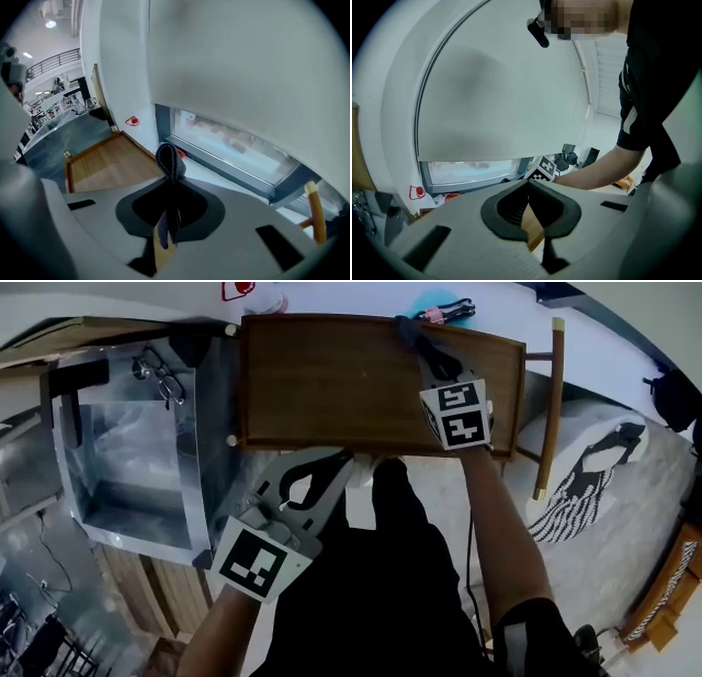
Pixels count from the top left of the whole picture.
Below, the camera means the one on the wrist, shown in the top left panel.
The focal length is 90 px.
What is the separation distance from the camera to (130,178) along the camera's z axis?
21.3cm

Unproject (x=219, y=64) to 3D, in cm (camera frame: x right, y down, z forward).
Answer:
(12.7, -21.2, 17.7)

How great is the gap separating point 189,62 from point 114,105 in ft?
1.147

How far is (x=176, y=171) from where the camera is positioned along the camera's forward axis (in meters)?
0.105

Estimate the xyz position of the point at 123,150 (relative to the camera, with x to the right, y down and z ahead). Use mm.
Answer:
(-190, 42, 286)

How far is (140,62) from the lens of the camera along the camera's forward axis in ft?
0.983

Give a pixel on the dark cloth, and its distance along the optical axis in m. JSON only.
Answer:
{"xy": [169, 158], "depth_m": 0.111}

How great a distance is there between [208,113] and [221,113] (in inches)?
1.78

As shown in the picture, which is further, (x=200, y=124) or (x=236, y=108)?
(x=200, y=124)

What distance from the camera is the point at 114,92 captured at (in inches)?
11.41

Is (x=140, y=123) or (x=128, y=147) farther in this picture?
(x=140, y=123)

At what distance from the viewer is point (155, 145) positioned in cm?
65.7

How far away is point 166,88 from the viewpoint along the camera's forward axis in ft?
1.103

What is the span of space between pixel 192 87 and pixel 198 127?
525 millimetres

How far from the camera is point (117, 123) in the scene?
0.358 meters

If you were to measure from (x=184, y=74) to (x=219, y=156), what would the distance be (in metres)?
0.525

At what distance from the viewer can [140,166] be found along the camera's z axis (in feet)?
0.808

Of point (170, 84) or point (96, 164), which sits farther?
point (170, 84)
